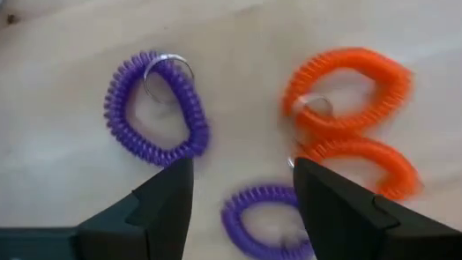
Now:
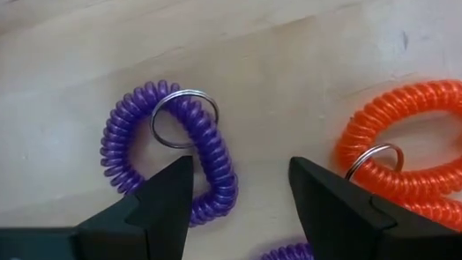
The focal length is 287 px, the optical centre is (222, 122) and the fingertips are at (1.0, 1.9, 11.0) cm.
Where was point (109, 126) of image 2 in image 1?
[111, 87]
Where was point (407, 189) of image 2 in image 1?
[336, 130]
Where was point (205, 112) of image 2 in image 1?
[184, 72]
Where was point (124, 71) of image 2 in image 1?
[125, 45]
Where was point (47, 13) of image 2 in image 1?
[69, 3]
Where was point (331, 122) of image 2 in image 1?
[278, 79]
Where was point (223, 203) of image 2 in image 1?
[200, 144]
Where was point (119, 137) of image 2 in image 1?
[118, 96]
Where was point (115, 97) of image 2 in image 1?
[117, 64]
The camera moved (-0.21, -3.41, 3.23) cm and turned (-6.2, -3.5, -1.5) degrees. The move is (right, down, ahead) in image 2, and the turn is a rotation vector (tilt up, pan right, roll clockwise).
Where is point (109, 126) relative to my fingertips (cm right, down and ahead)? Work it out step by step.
Match in image 1: (111, 87)
Lens distortion: small
With the camera's turn undone = (111, 87) rotated by (6.2, 3.5, 1.5) degrees = (130, 53)
Parallax in y = 53 - 126 = -73 px
Pixels from centre = 53 - 122 = -69 px
Depth = (focal length * move down - pixels from centre * move ahead) / parallax = (287 * (-3.41) - (-69) * 3.23) / (-73) = (-978.67 - (-222.87)) / (-73) = -755.8 / (-73) = 10.4 cm
Right of the camera = (x - centre x) * depth / focal length = (109 - 222) * 10.4 / 287 = -4.1 cm
Down from the camera = (y - centre y) * depth / focal length = (126 - 122) * 10.4 / 287 = 0.1 cm
Offset = (right, down, depth) - fingertips = (-4.1, 0.1, 10.4) - (1.0, 1.9, 11.0) = (-5.1, -1.8, -0.6) cm
If I closed now, would that point be between the fingertips? no
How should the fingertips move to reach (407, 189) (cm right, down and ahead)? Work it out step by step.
Match in image 1: (336, 130)
Lens distortion: small
With the camera's turn undone = (336, 130) rotated by (6.2, 3.5, 1.5) degrees = (357, 102)
Parallax in y = 102 - 189 = -87 px
Pixels from centre = 102 - 122 = -20 px
Depth = (focal length * move down - pixels from centre * move ahead) / parallax = (287 * (-3.41) - (-20) * 3.23) / (-87) = (-978.67 - (-64.6)) / (-87) = -914.07 / (-87) = 10.5 cm
Right of the camera = (x - centre x) * depth / focal length = (407 - 222) * 10.5 / 287 = 6.8 cm
Down from the camera = (y - centre y) * depth / focal length = (189 - 122) * 10.5 / 287 = 2.5 cm
Offset = (right, down, depth) - fingertips = (6.8, 2.5, 10.5) - (1.0, 1.9, 11.0) = (5.8, 0.6, -0.5) cm
If I closed now, would that point be between the fingertips? no
